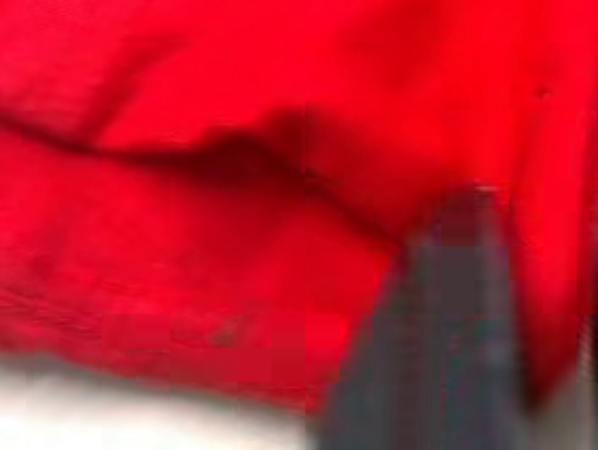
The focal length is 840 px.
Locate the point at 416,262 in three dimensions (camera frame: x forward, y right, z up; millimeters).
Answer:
(74, 10, -3)

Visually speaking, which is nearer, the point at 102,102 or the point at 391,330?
the point at 391,330

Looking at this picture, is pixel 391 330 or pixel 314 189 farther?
pixel 314 189

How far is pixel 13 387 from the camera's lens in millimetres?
113

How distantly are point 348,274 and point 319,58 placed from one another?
0.03 metres

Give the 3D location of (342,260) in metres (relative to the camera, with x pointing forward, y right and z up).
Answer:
(0.096, 0.005, -0.004)

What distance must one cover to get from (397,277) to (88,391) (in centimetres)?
5.2

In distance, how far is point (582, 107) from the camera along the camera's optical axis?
0.261ft

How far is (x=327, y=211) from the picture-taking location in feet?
0.32

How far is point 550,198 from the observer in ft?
0.25

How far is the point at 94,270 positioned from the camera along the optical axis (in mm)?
98

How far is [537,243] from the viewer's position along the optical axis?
76 mm

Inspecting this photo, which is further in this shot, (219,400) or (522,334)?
(219,400)

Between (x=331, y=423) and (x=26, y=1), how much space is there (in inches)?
2.91

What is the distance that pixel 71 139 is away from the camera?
0.335ft

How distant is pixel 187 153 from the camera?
10.0cm

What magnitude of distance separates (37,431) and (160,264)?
0.03m

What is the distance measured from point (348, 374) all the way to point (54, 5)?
0.07 metres

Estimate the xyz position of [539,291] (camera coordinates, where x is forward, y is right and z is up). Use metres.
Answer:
(0.075, 0.022, -0.006)

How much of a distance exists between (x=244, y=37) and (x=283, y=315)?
0.03 metres

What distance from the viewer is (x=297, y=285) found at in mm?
95
